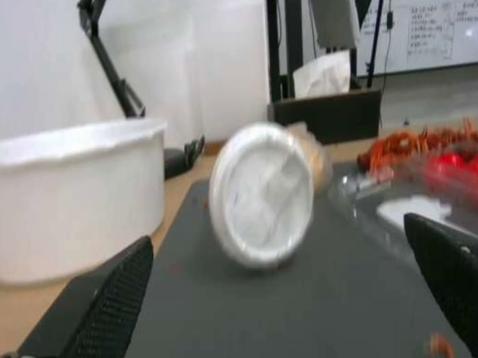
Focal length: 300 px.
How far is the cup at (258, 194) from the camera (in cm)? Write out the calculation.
Physical size ≈ 8.2 cm
Endpoints: (209, 197), (314, 192)
Size in pixels = √((314 - 209)² + (197 - 192)²) = 105 px
Distance from the camera = focal length · physical size / size in pixels = 300 · 8.2 / 105 = 23.4 cm
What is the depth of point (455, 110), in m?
2.72
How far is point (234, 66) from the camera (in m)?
0.65
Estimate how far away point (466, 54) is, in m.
2.42
